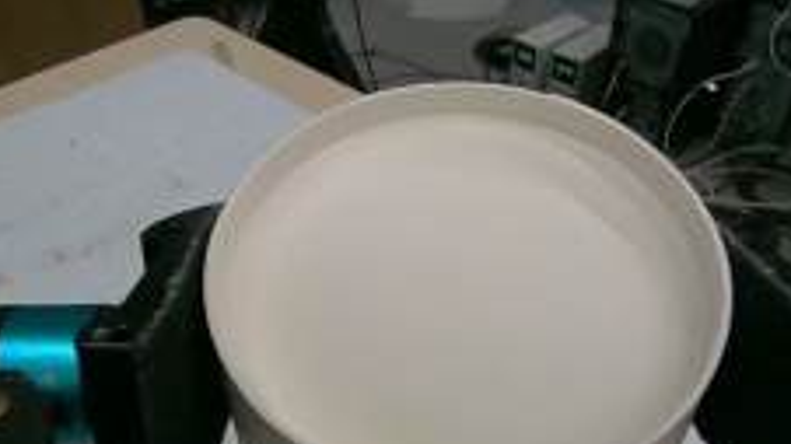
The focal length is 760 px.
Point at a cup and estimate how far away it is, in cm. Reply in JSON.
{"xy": [470, 291], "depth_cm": 9.2}
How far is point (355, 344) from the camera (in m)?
0.088
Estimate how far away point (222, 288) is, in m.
0.089
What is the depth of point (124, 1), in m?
1.965
